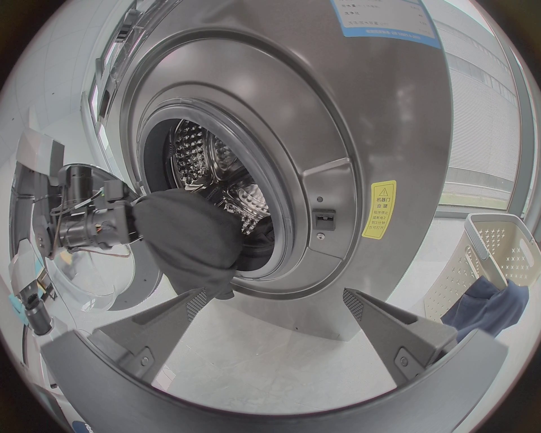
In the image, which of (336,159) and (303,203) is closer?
(336,159)

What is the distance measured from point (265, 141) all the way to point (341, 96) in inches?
2.55

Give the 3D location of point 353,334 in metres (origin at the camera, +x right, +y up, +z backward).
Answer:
(0.210, -0.303, -0.276)

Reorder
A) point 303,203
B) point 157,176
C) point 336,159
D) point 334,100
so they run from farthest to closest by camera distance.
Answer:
1. point 157,176
2. point 303,203
3. point 336,159
4. point 334,100

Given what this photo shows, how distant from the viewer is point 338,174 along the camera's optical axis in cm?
10.0

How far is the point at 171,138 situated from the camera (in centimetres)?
22.8

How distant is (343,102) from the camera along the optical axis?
69 mm

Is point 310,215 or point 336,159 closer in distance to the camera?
point 336,159

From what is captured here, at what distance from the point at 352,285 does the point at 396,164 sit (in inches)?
5.95

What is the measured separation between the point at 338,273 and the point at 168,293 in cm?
83.6

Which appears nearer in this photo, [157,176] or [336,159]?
[336,159]

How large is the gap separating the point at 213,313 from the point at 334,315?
50.4cm

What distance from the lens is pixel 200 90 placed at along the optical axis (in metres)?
0.101

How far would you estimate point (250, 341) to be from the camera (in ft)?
1.333

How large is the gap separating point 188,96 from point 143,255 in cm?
38.5

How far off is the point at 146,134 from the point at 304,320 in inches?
18.82

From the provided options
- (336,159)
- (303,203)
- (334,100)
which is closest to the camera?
(334,100)

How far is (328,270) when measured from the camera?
165 mm

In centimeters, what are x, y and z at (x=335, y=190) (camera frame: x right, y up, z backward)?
(5.1, 2.0, -10.9)

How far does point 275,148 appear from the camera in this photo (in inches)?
4.42

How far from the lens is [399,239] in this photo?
10.1 cm

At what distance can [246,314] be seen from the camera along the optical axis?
19.44 inches

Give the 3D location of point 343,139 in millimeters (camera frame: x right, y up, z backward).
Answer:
(48, 50, -83)
